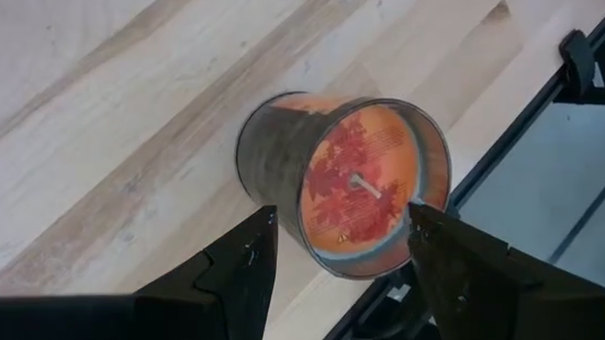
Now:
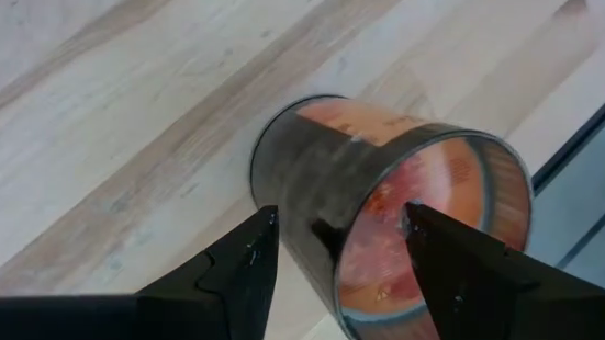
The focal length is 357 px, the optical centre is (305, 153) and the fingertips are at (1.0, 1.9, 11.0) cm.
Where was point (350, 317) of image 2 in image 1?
[320, 256]
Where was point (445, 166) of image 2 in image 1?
[383, 132]
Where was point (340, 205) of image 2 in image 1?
[300, 160]
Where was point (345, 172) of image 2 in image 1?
[302, 136]
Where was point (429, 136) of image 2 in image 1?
[359, 105]
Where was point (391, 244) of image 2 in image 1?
[346, 195]
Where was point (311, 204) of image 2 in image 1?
[280, 161]
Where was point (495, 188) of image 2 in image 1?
[425, 150]
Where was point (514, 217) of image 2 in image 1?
[440, 173]
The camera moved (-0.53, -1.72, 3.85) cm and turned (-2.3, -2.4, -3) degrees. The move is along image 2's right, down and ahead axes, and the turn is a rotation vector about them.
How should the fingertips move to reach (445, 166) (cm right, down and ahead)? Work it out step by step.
In image 1: (383, 132)
Lens distortion: small
With the camera's turn undone = (383, 132) rotated by (2.3, 2.4, 3) degrees = (400, 122)
Shift in x = 400 - 445 = -45 px
Pixels from centre = 400 - 305 = 95 px
Depth = (focal length * move right - pixels from centre * move ahead) / shift = (357 * (-0.53) - 95 * 3.85) / (-45) = (-189.21 - 365.75) / (-45) = -554.96 / (-45) = 12.3 cm
Right of the camera = (x - centre x) * depth / focal length = (445 - 305) * 12.3 / 357 = 4.8 cm
Down from the camera = (y - centre y) * depth / focal length = (166 - 153) * 12.3 / 357 = 0.4 cm
From the fingertips = (right, down, depth) - fingertips = (4.8, 0.4, 12.3) - (1.0, 1.9, 11.0) = (3.8, -1.5, 1.3) cm
Would the fingertips close on that exact spot? no
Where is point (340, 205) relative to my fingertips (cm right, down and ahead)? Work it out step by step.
In image 1: (300, 160)
Lens distortion: small
With the camera's turn undone = (300, 160) rotated by (2.3, 2.4, 3) degrees = (315, 146)
Shift in y = 146 - 205 = -59 px
Pixels from centre = 146 - 153 = -7 px
Depth = (focal length * move down - pixels from centre * move ahead) / shift = (357 * (-1.72) - (-7) * 3.85) / (-59) = (-614.04 - (-26.95)) / (-59) = -587.09 / (-59) = 10.0 cm
Right of the camera = (x - centre x) * depth / focal length = (340 - 305) * 10.0 / 357 = 1.0 cm
Down from the camera = (y - centre y) * depth / focal length = (205 - 153) * 10.0 / 357 = 1.5 cm
From the fingertips = (right, down, depth) - fingertips = (1.0, 1.5, 10.0) - (1.0, 1.9, 11.0) = (0.0, -0.4, -1.0) cm
Would the fingertips close on that exact spot? yes
